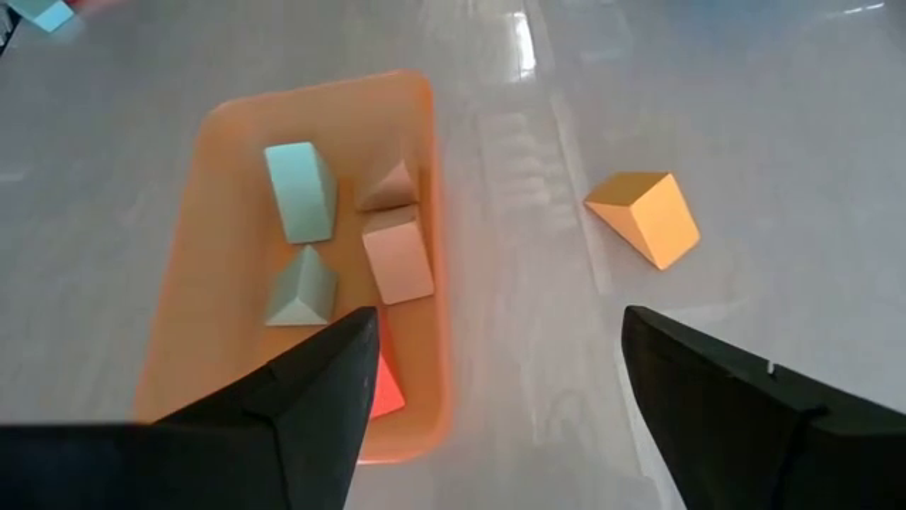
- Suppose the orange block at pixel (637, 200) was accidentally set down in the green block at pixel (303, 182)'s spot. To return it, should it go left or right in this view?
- Right.
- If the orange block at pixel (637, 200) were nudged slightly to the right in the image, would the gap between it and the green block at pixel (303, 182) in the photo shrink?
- No.
